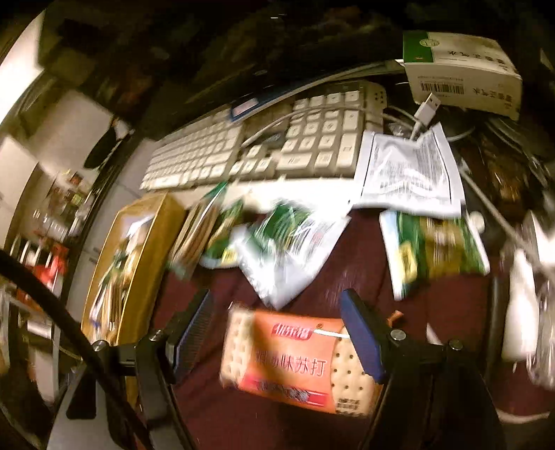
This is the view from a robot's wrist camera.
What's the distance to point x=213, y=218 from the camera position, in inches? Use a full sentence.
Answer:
Seen from the camera, point x=213, y=218 lies at a depth of 7.4 inches.
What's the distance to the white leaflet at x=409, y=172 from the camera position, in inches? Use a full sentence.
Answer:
Seen from the camera, the white leaflet at x=409, y=172 lies at a depth of 5.0 inches.
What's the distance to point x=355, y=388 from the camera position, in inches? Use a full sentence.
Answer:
Seen from the camera, point x=355, y=388 lies at a depth of 3.2 inches.
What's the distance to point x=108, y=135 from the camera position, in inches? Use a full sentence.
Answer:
Seen from the camera, point x=108, y=135 lies at a depth of 34.4 inches.
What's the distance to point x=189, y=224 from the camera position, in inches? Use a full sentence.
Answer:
Seen from the camera, point x=189, y=224 lies at a depth of 8.2 inches.
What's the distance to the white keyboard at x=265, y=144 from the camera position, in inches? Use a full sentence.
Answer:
Seen from the camera, the white keyboard at x=265, y=144 lies at a depth of 8.5 inches.
